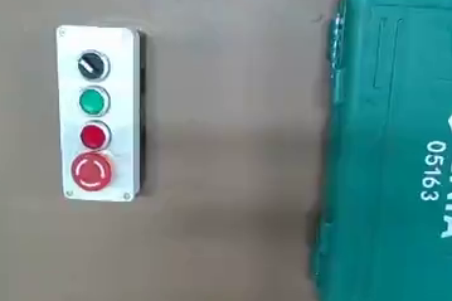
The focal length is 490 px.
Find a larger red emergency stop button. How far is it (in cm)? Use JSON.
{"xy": [90, 169], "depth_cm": 46.8}
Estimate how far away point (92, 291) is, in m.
0.592
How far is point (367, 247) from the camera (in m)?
0.503
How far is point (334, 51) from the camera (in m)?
0.489
